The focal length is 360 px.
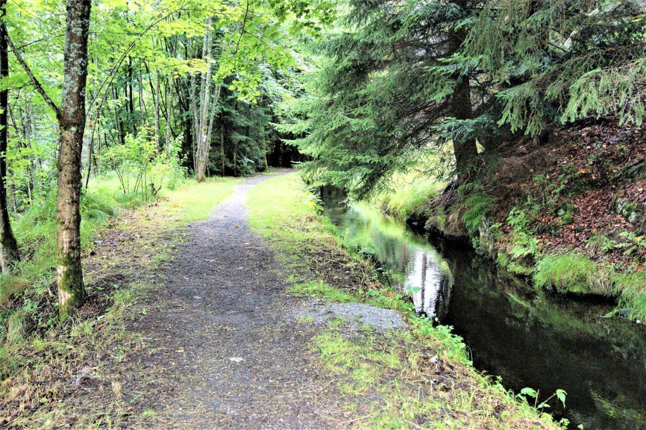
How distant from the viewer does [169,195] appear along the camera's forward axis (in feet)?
43.3

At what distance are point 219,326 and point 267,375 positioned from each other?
111cm

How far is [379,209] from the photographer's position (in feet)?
59.4

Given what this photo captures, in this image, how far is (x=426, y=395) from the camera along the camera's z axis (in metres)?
3.01

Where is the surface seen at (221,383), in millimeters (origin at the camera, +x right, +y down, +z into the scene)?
(-863, 1433, 3088)

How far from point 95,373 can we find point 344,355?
225 centimetres

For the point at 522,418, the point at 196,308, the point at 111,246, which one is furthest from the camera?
the point at 111,246

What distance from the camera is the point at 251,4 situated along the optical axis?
227 inches

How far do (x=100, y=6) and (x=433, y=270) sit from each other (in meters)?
11.2

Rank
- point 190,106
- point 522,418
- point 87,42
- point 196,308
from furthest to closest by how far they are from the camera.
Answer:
point 190,106, point 196,308, point 87,42, point 522,418

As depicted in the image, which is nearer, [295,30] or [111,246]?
[295,30]

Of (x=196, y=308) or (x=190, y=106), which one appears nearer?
(x=196, y=308)

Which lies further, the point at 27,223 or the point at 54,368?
the point at 27,223

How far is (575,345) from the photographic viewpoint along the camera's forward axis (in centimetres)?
538

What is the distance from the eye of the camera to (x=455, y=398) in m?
2.99

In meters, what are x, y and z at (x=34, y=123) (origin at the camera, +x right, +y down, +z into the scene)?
(-13.45, -4.25, 16.95)

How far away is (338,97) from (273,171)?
20.8 metres

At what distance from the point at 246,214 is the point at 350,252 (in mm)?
3614

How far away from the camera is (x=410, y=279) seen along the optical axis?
841cm

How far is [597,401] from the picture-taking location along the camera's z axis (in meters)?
4.15

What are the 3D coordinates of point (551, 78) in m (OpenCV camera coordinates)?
(4.16, -2.47, 6.61)

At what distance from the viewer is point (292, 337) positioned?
12.8 feet

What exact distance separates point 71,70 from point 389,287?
5442mm
